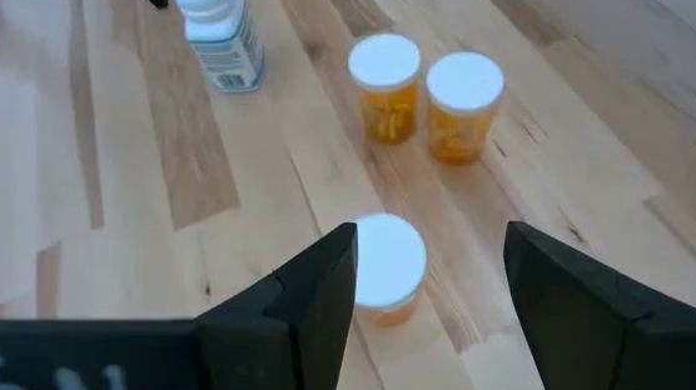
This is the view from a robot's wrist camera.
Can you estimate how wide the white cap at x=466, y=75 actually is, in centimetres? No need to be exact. 4
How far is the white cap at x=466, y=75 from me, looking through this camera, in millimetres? 243
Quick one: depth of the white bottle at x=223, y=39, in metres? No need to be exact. 0.29
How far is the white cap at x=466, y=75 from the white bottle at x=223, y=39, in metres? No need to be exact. 0.17
